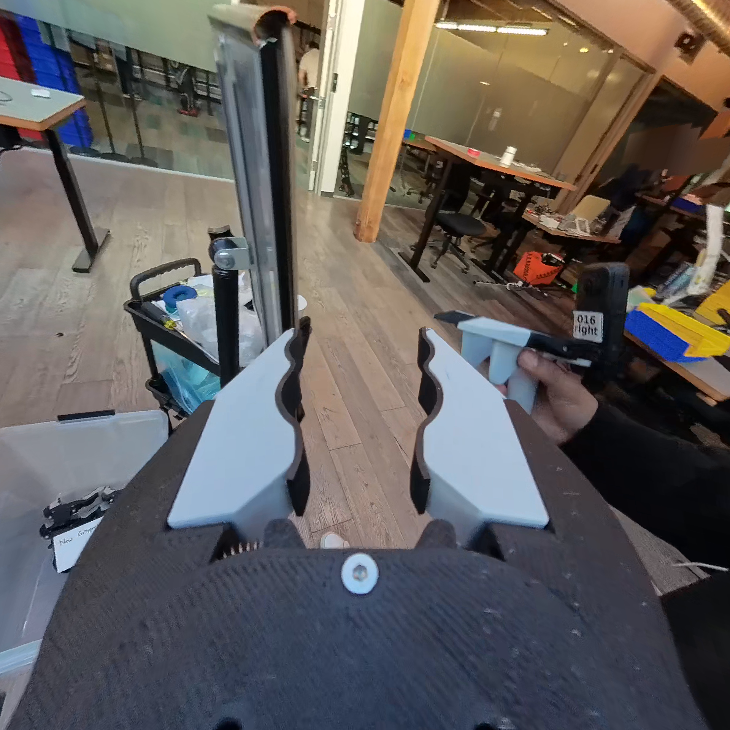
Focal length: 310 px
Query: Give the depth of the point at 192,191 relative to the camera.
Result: Approximately 122.3 inches.
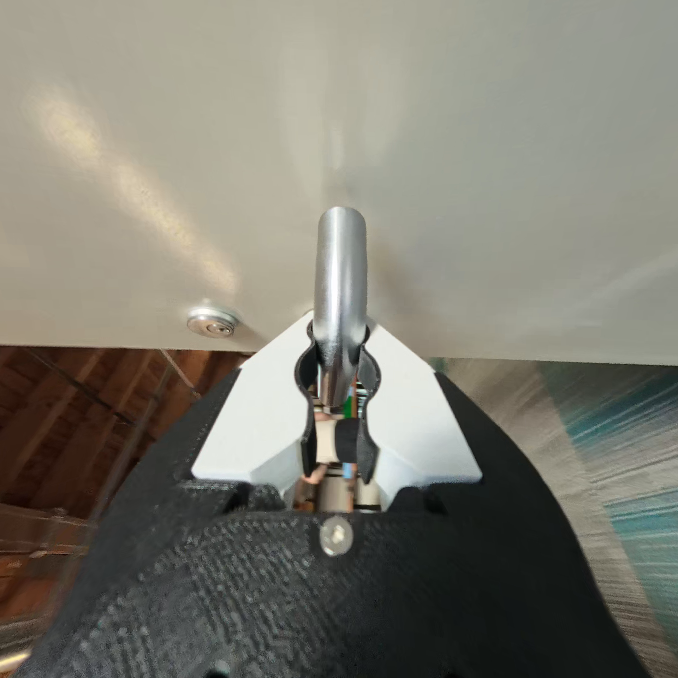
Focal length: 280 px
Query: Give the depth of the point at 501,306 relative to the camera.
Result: Approximately 7.7 inches.
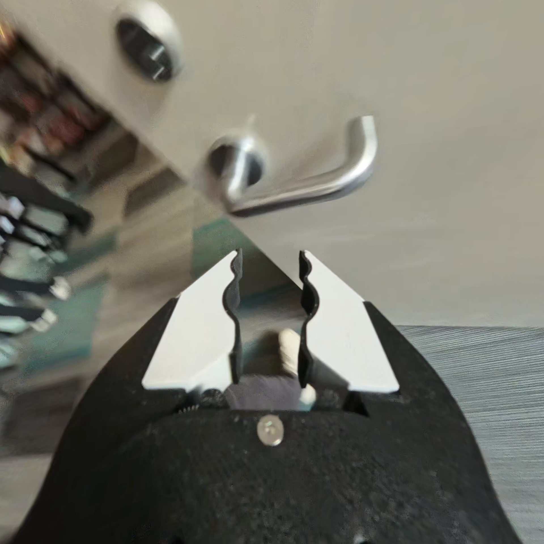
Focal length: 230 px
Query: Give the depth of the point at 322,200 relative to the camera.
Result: Approximately 6.6 inches.
